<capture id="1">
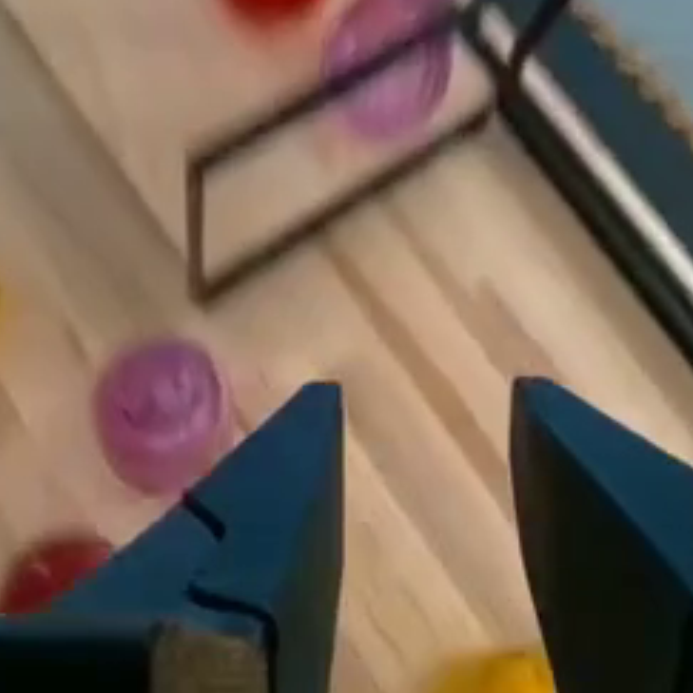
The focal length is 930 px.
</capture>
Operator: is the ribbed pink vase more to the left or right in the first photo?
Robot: left
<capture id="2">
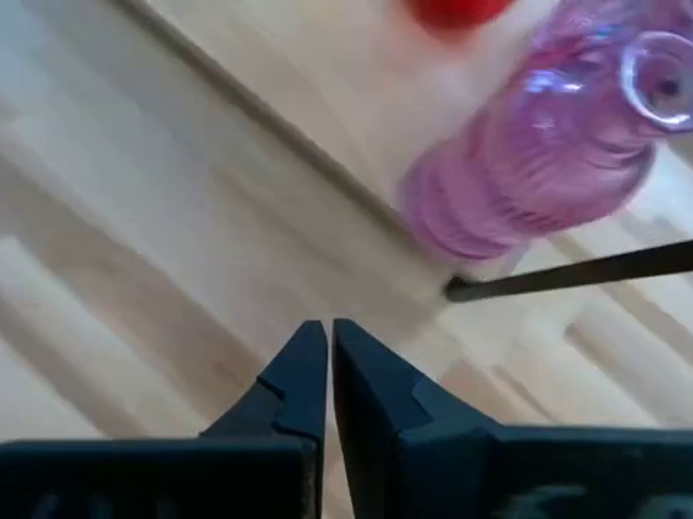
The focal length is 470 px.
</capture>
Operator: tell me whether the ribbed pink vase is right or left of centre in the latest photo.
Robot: right
